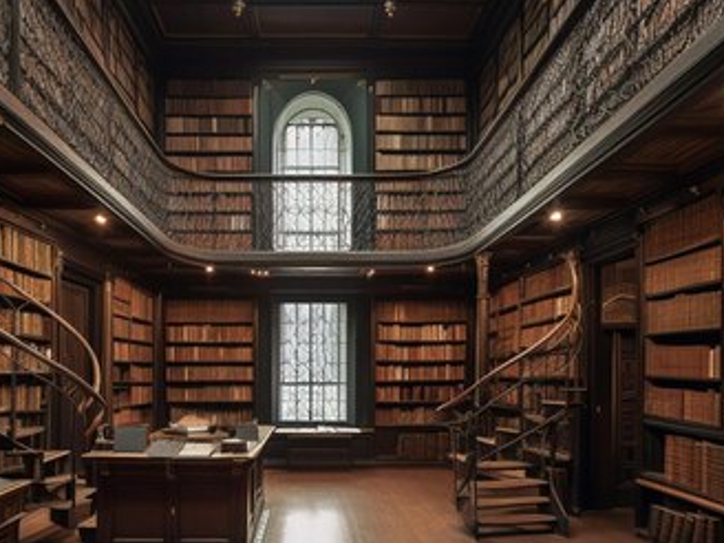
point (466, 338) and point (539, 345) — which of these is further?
point (466, 338)

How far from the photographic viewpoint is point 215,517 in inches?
178

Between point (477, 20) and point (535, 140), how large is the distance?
346 centimetres

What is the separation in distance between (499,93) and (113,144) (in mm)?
4903

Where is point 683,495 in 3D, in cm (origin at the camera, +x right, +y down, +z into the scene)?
(220, 155, 480)

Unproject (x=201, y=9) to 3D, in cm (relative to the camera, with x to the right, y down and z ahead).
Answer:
(-209, -338, 878)

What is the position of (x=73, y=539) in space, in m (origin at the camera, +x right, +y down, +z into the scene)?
(-2.18, 2.03, 4.89)

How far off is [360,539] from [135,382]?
4.26 meters

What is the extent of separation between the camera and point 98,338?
7264mm

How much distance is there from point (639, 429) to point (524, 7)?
5103 mm

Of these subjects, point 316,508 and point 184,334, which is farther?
point 184,334

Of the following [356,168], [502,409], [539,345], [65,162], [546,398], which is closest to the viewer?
[65,162]

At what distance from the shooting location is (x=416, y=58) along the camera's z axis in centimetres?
987

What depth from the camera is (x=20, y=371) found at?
5.28 meters

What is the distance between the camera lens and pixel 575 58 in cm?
561

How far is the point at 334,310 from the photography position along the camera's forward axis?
994cm

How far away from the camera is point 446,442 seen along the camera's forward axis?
9.34 meters

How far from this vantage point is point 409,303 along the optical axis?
9631 millimetres

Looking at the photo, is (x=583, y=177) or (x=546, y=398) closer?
(x=583, y=177)

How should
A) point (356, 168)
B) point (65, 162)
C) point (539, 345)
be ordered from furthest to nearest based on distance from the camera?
point (356, 168) → point (539, 345) → point (65, 162)

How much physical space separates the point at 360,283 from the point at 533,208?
13.0 ft

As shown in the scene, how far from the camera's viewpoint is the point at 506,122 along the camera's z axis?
24.4 ft

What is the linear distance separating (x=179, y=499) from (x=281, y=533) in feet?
3.50
